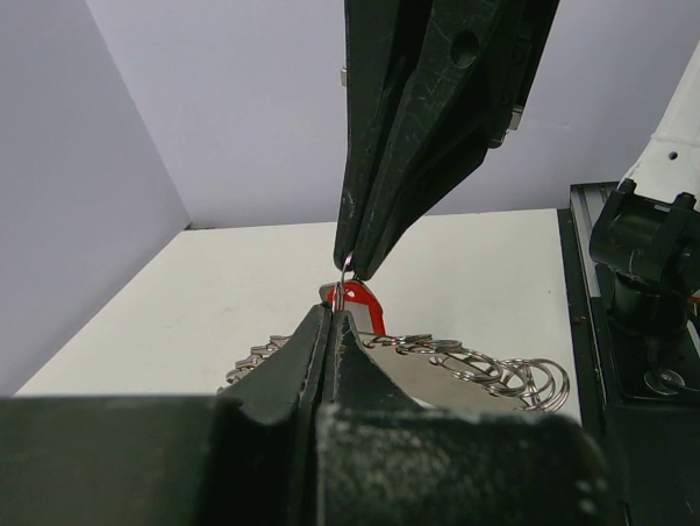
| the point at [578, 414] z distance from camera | 40.4 cm |
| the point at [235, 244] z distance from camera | 82.8 cm |
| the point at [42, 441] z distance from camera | 3.2 cm |
